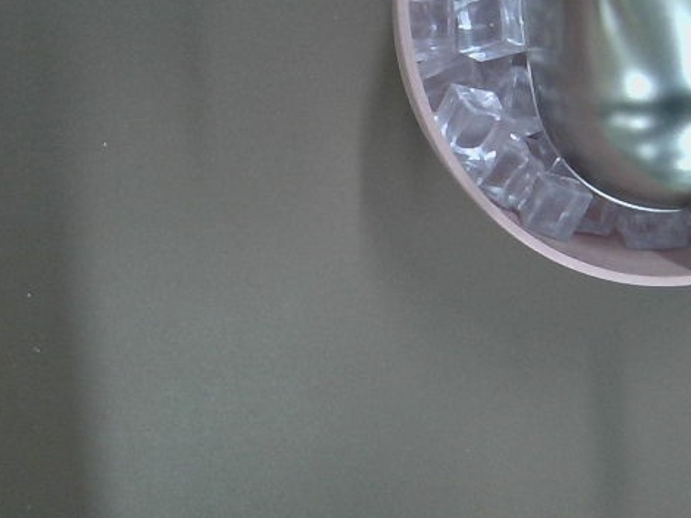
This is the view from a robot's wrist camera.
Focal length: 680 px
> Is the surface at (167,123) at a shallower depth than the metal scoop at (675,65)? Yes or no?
No
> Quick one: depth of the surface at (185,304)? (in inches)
12.2
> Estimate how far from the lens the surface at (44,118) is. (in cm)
28.4
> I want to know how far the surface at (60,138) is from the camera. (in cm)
28.7
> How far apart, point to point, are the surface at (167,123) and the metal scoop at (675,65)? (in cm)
20.0
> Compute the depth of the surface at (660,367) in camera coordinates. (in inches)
14.1
